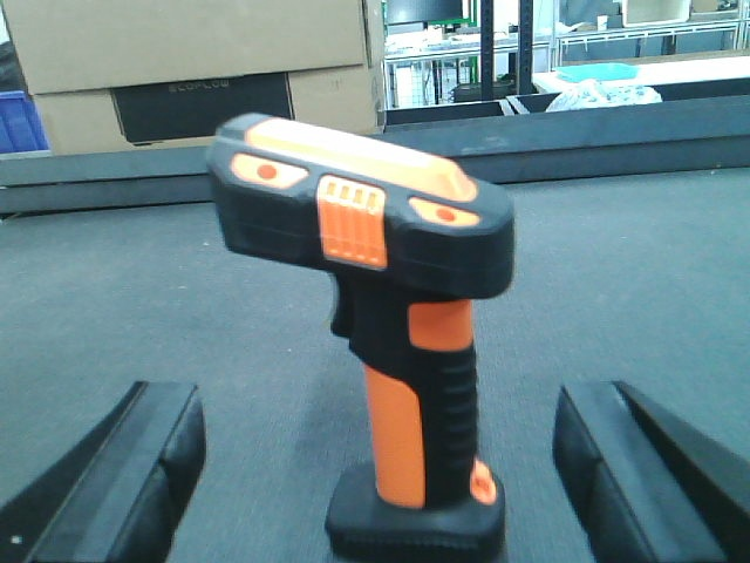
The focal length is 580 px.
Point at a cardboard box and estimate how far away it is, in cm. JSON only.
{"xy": [76, 46], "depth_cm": 78.3}
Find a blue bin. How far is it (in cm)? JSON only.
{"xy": [21, 131], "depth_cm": 155.1}
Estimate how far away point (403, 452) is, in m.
0.232
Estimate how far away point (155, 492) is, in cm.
7.1
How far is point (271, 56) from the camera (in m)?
0.780
